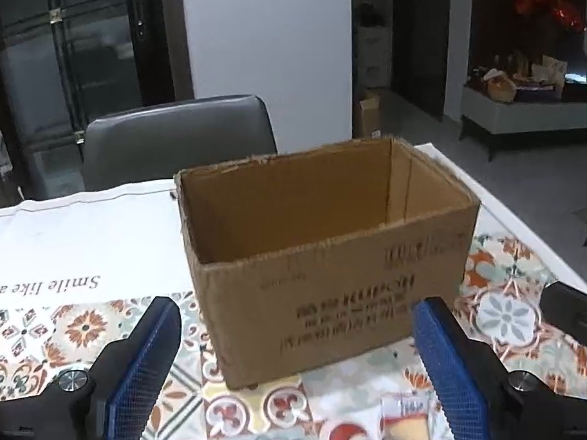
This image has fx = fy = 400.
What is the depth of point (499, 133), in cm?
230.3
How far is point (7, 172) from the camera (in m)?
1.916
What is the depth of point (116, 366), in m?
0.085
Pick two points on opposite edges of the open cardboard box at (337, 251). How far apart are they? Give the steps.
Actual size ≈ 20.7 cm
Opposite edges: (312, 148), (362, 353)
Size in pixels = √((362 - 312)² + (353 - 148)²) = 211 px
